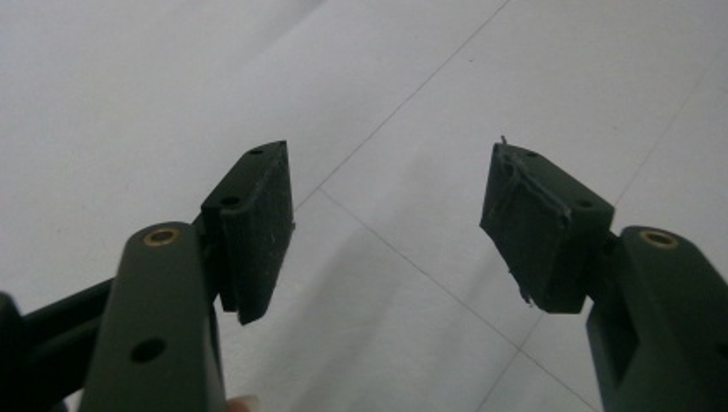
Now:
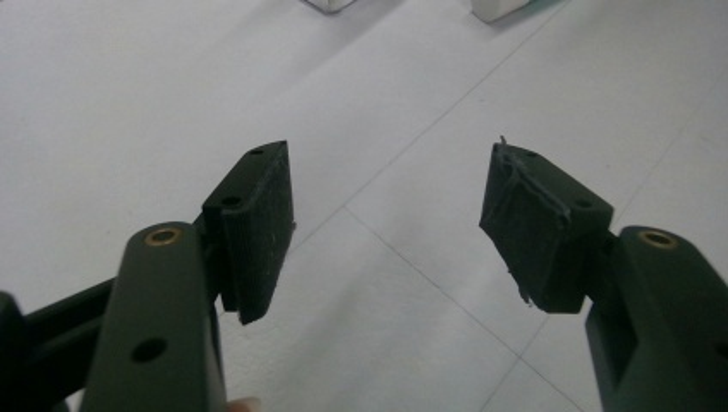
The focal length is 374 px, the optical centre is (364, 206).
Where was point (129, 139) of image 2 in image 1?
[80, 125]
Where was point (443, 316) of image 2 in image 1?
[433, 307]
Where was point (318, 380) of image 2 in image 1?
[296, 384]
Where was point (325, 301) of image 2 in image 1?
[301, 296]
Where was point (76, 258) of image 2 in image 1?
[25, 261]
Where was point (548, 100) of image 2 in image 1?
[546, 56]
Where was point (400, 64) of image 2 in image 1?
[379, 24]
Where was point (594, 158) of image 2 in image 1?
[600, 120]
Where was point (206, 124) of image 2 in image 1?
[165, 103]
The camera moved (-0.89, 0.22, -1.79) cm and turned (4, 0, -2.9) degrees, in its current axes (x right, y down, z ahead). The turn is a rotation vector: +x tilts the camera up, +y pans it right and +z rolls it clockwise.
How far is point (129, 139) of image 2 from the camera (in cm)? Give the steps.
Match in image 1: (80, 125)
Lens distortion: small
Corrected for the turn = (80, 125) rotated by (-4, 0, 2.9) degrees = (88, 138)
Disparity in x = 88 − 129 = -41 px
Pixels from centre = 88 − 364 = -276 px
Depth = (focal length × move right − pixels from centre × move ahead) / disparity = (374 × (-0.89) − (-276) × (-1.79)) / (-41) = (-332.86 − 494.04) / (-41) = -826.9 / (-41) = 20.2 cm
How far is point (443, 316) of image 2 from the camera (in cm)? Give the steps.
Match in image 1: (433, 307)
Lens distortion: small
Corrected for the turn = (433, 307) rotated by (-4, 0, 2.9) degrees = (429, 339)
Disparity in y = 339 − 316 = 23 px
Pixels from centre = 339 − 206 = 133 px
Depth = (focal length × move down − pixels from centre × move ahead) / disparity = (374 × 0.22 − 133 × (-1.79)) / 23 = (82.28 − (-238.07)) / 23 = 320.35 / 23 = 13.9 cm
